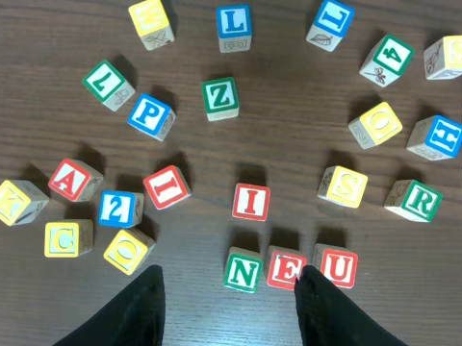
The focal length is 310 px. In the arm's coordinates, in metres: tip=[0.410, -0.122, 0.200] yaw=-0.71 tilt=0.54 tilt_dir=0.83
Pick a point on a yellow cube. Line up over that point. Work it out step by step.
Yellow cube: pixel (131, 246)
Spot straight below the gripper: (222, 227)
Error right in the image ≈ -0.078 m
Error up in the image ≈ -0.015 m
Image right, in the arm's axes = (cos(yaw), sin(yaw)) = (cos(-0.71), sin(-0.71)) = (0.758, -0.652)
Image up, in the arm's axes = (-sin(yaw), cos(yaw)) = (0.652, 0.758)
Move = error right × image right + error up × image up = -0.078 × (0.758, -0.652) + (-0.015) × (0.652, 0.758) = (-0.069, 0.039) m
Target = tip + move = (0.410, -0.122) + (-0.069, 0.039) = (0.341, -0.083) m
Length of the move = √((-0.069)² + 0.039²) = 0.079 m
Lined up already (within 0.02 m)? 0.079 ≥ 0.02, so no
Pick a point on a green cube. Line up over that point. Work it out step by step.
Green cube: pixel (220, 97)
Spot straight below the gripper: (222, 227)
Error right in the image ≈ -0.003 m
Error up in the image ≈ 0.116 m
Image right, in the arm's axes = (cos(yaw), sin(yaw)) = (cos(-0.71), sin(-0.71)) = (0.758, -0.652)
Image up, in the arm's axes = (-sin(yaw), cos(yaw)) = (0.652, 0.758)
Move = error right × image right + error up × image up = -0.003 × (0.758, -0.652) + 0.116 × (0.652, 0.758) = (0.073, 0.090) m
Target = tip + move = (0.410, -0.122) + (0.073, 0.090) = (0.483, -0.032) m
Length of the move = √(0.073² + 0.090²) = 0.116 m
Lined up already (within 0.02 m)? 0.116 ≥ 0.02, so no
